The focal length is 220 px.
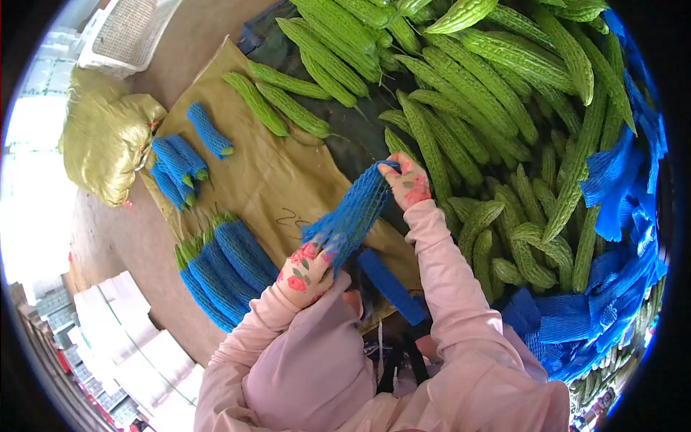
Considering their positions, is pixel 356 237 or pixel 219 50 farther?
pixel 219 50

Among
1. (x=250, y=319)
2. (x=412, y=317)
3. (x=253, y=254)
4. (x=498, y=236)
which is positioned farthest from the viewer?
(x=253, y=254)

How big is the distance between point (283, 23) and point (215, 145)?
1.272 ft

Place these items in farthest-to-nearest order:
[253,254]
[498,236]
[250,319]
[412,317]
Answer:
[253,254] > [412,317] > [498,236] > [250,319]

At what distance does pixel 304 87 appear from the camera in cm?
50.9

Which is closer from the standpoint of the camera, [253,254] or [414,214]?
[414,214]

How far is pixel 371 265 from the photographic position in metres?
0.53

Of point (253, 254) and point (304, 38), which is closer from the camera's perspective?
point (304, 38)

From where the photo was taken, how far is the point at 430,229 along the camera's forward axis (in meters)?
0.32

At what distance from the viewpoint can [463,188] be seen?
505mm

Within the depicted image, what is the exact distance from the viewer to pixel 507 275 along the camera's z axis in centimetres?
33.5

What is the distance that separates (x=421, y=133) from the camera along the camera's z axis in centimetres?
44.2

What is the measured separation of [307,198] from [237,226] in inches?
8.74

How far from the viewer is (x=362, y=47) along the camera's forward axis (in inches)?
13.87

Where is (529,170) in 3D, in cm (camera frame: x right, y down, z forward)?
(50.2, -9.9, 40.3)

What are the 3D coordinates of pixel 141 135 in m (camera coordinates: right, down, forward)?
(-0.710, -0.269, 0.535)

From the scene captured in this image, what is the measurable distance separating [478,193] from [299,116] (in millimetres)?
516

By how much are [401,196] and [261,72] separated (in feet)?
1.55

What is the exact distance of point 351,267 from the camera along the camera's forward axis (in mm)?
511

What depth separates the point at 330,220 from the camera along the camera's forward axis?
35.2 centimetres

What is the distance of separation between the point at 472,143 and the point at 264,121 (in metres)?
0.52

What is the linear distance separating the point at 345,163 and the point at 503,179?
0.43 m

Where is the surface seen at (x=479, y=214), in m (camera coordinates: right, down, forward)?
(0.268, 0.011, 0.351)
